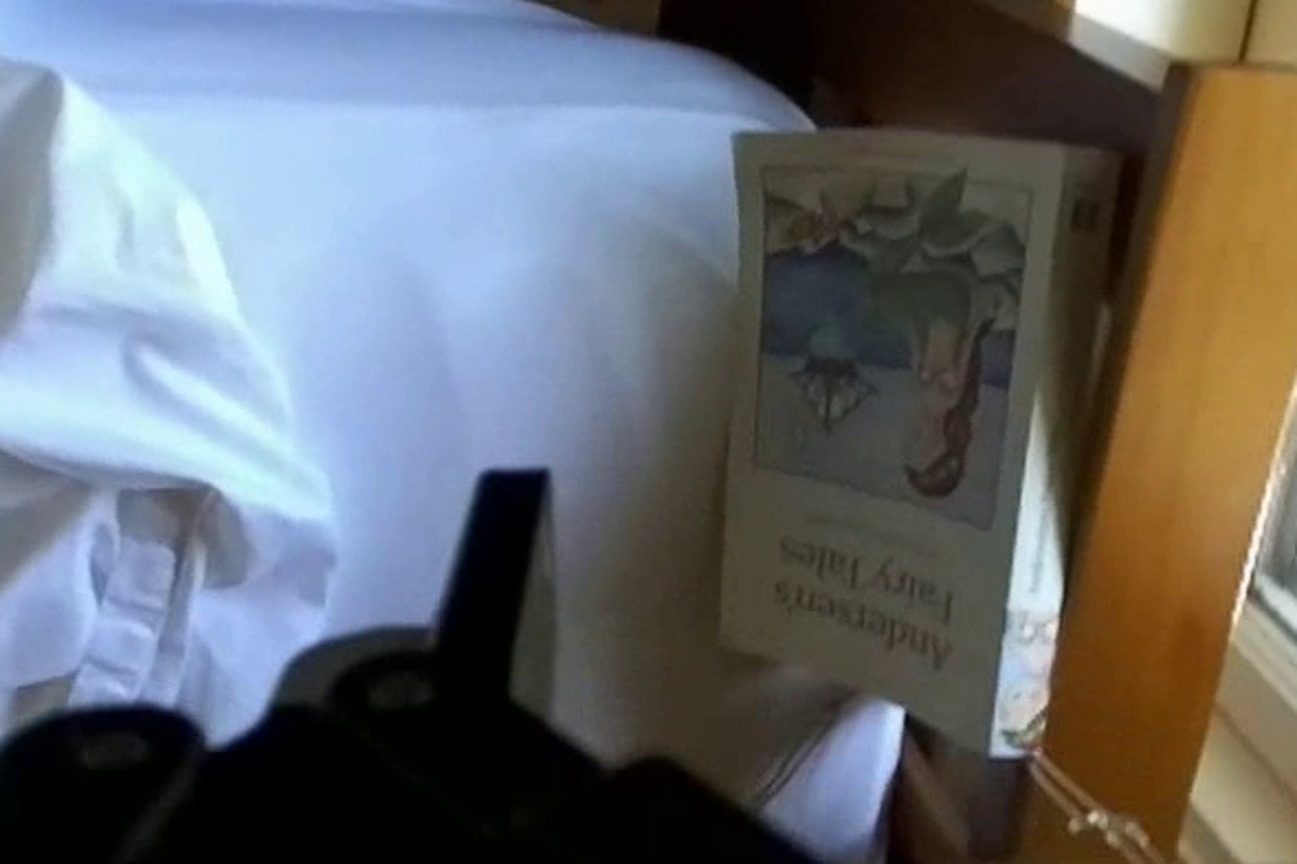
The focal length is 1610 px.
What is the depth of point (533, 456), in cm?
57.1
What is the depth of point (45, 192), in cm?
47.3
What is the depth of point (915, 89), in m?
0.698
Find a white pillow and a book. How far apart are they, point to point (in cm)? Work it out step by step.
White pillow: at (115, 502), depth: about 52.6 cm
Book: at (924, 238), depth: about 53.2 cm
Offset across the image: about 27.8 cm
Depth offset = 53.2 - 52.6 = 0.6 cm
Distance = sqrt(offset across the image^2 + depth offset^2) = sqrt(27.8^2 + 0.6^2) = 27.8 cm
